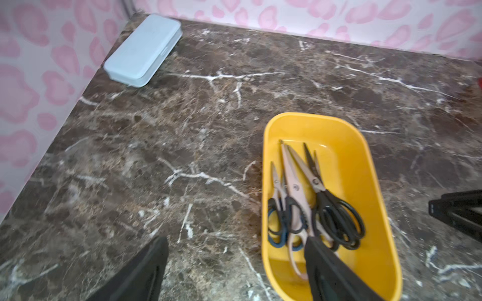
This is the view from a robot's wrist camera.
Prompt: right of the claw: the shallow yellow-orange plastic storage box at pixel (332, 137)? (yes/no)
Response: yes

Prompt: How far forward of the tool tip is the shallow yellow-orange plastic storage box at pixel (332, 137), along the tool axis?
Response: 22.2 cm

Prompt: Relative to the gripper, how far over to the left or right is the blue scissors at pixel (280, 203)?
Response: right by 7.0 cm

Prompt: How deep is the blue scissors at pixel (280, 203) relative to the fingertips, in the gripper's pointing direction?
Response: 14.1 cm

